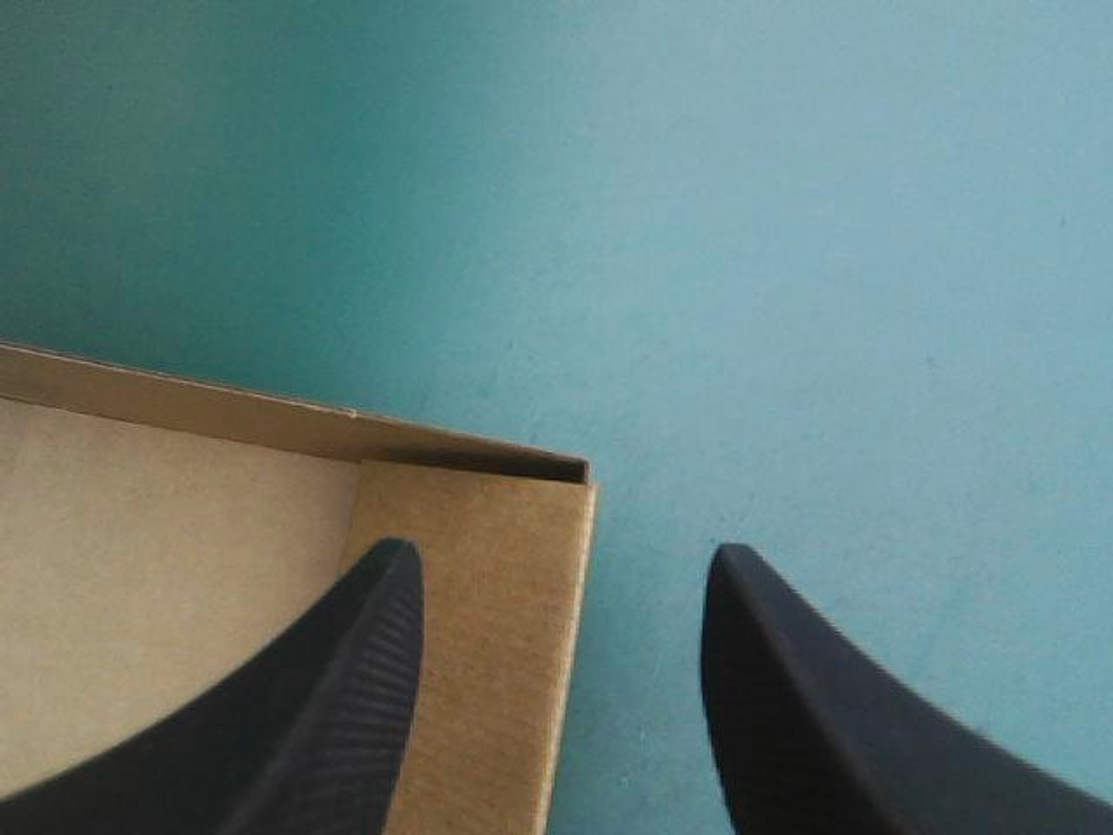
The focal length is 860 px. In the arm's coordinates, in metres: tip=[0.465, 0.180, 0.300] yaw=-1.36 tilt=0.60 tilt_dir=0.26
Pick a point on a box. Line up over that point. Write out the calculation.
Box: at (179, 514)
Going straight down, the gripper lands at: (567, 594)
Offset right in the image: about -0.148 m
Offset up in the image: about 0.026 m
Image right, in the arm's axes = (cos(yaw), sin(yaw)) = (cos(-1.36), sin(-1.36)) = (0.209, -0.978)
Image up, in the arm's axes = (-sin(yaw), cos(yaw)) = (0.978, 0.209)
Move = offset right * image right + offset up * image up = -0.148 * (0.209, -0.978) + 0.026 * (0.978, 0.209) = (-0.006, 0.150) m
Goal = tip + move = (0.465, 0.180) + (-0.006, 0.150) = (0.459, 0.330) m
Distance to move = sqrt((-0.006)^2 + 0.150^2) = 0.150 m
Lined up to begin with (within 0.02 m)? 0.150 >= 0.02, so no
